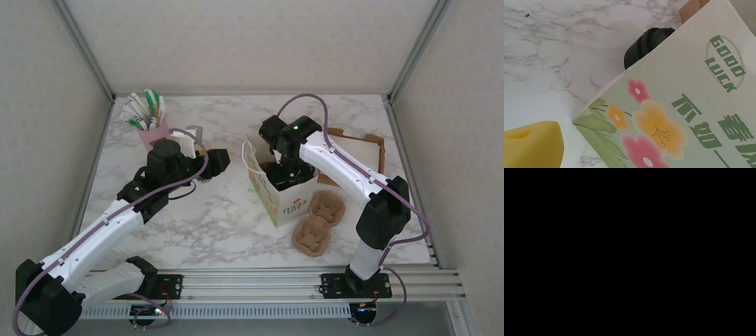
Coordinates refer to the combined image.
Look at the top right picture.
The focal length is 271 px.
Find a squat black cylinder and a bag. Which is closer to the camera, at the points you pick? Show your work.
Squat black cylinder: pixel (645, 45), depth ≈ 38.8 cm
Bag: pixel (714, 151), depth ≈ 19.7 cm
Compare the depths: 19.7 < 38.8
Answer: bag
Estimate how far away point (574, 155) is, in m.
0.317
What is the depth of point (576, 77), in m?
0.367
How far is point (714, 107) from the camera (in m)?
0.179
